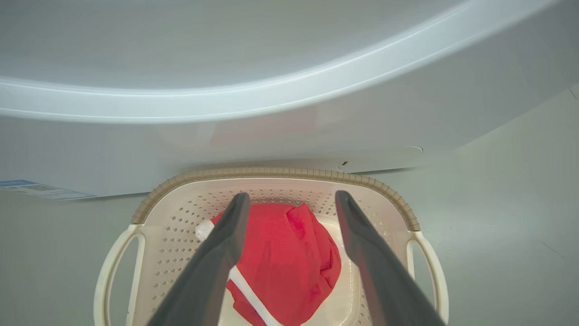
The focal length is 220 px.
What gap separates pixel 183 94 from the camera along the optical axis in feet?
0.515

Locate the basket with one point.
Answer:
(280,174)

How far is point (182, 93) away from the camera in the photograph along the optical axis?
157 mm
